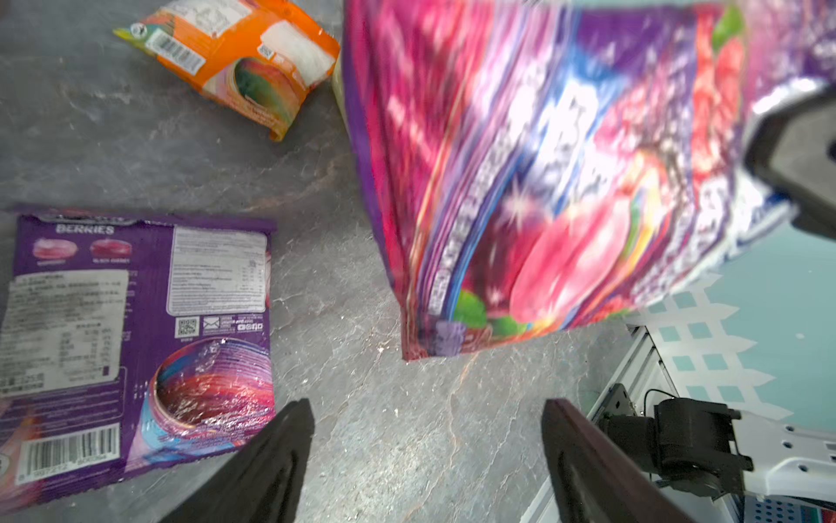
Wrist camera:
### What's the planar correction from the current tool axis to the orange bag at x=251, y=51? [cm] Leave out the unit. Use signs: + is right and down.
-15.9, -12.2

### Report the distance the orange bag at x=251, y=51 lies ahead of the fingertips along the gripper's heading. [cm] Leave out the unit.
25.9

